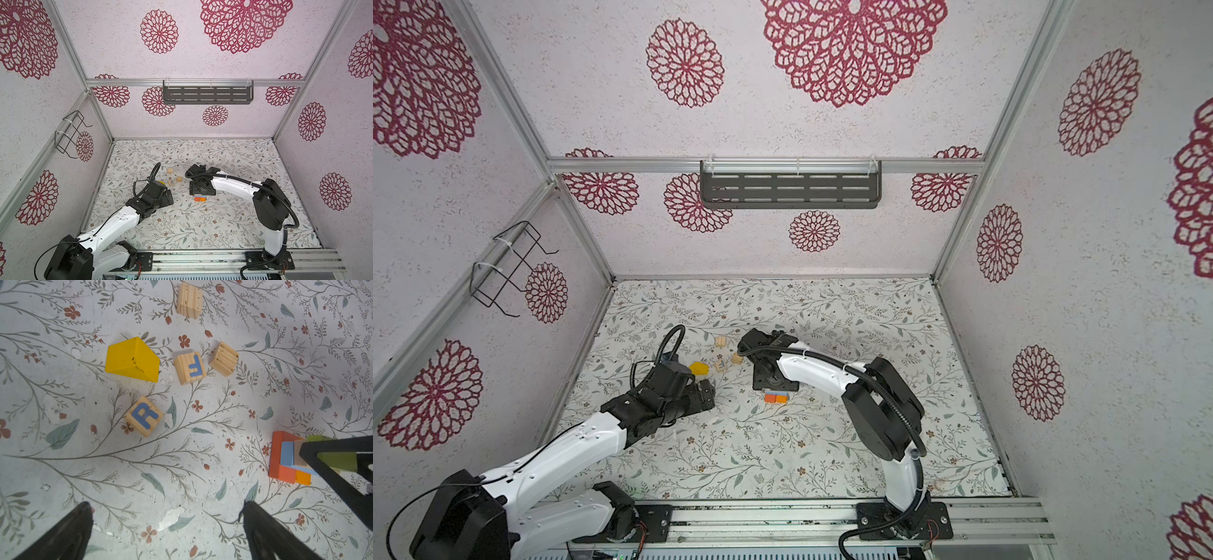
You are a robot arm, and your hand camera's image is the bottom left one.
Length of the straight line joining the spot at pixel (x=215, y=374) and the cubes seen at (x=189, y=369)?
Roughly 4.6 cm
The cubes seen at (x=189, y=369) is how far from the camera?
Roughly 18.9 cm
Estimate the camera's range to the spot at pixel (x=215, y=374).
Roughly 22.0 cm
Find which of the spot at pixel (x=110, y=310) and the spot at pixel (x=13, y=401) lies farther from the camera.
The spot at pixel (x=110, y=310)
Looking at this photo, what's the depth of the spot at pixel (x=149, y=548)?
Roughly 16.0 cm
